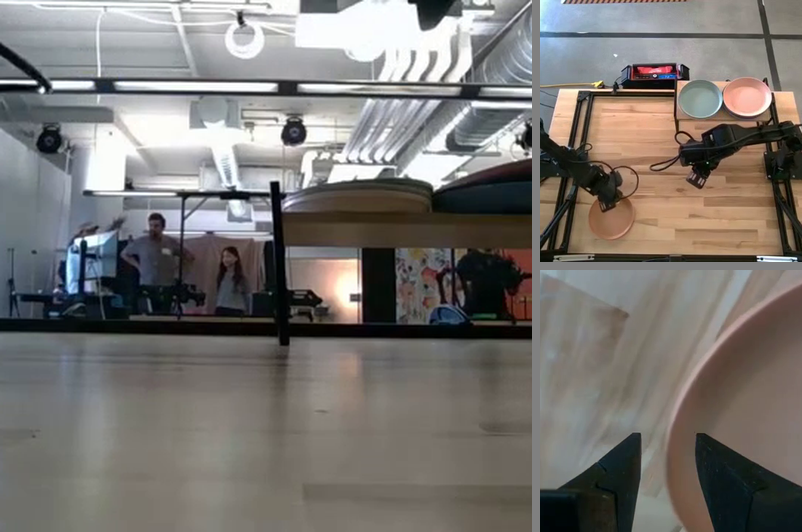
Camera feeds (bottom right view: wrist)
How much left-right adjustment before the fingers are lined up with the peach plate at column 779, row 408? Relative to the jaws, the side-to-side position of the peach plate at column 779, row 408 is 6.6 centimetres to the right.
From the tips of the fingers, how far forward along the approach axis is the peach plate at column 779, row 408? Ignoring sideways offset, the peach plate at column 779, row 408 is ahead of the fingertips along the tool axis by 3.2 centimetres.
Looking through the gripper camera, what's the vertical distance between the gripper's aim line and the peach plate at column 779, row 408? On the wrist cam picture, the peach plate at column 779, row 408 is away from where the fingers aim, vertically, by 0.5 centimetres up.
